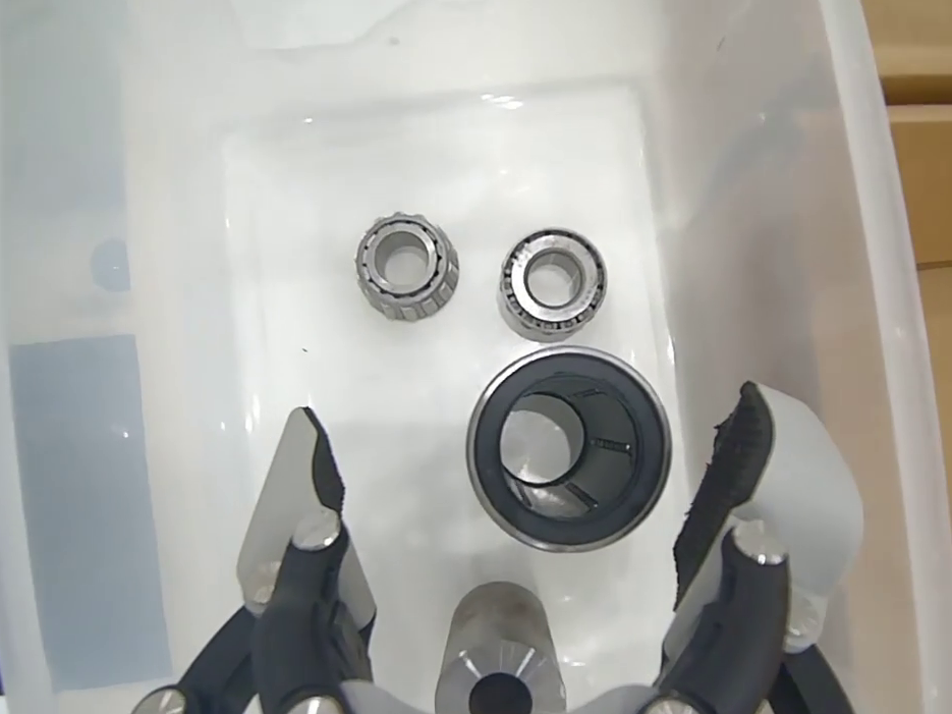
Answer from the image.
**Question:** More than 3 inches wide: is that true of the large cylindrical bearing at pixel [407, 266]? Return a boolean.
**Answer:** False

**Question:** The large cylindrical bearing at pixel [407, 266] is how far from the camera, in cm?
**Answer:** 18 centimeters

